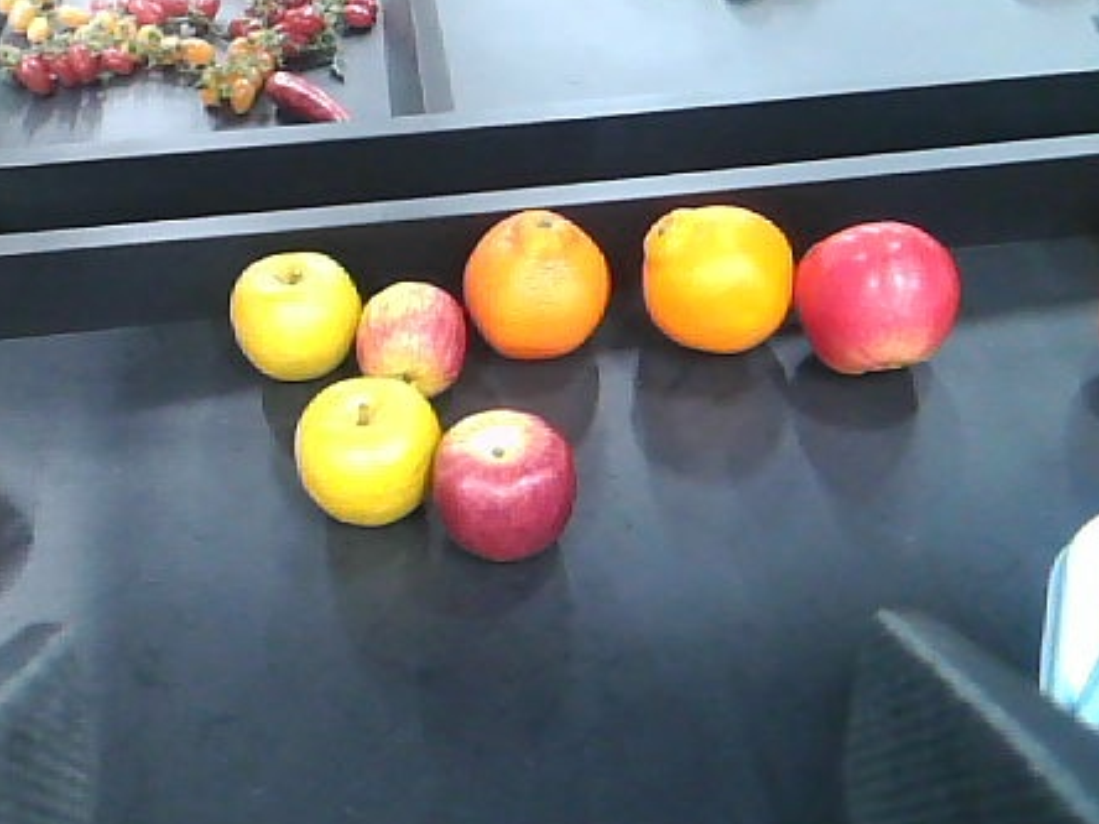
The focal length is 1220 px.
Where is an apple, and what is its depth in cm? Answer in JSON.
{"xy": [501, 463], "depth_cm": 62.9}
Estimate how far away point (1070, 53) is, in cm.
102.7
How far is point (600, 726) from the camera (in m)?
0.585
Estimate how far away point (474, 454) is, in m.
0.634
